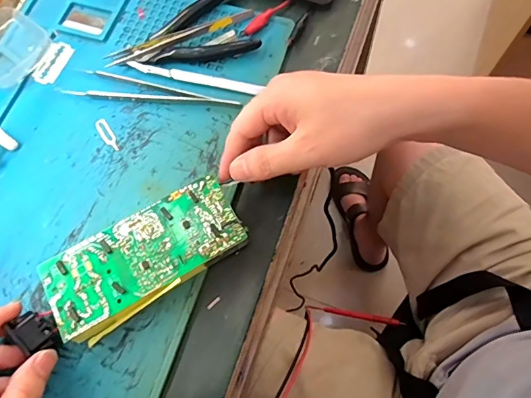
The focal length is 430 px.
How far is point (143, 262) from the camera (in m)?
0.293
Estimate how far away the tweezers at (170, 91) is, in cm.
36.3
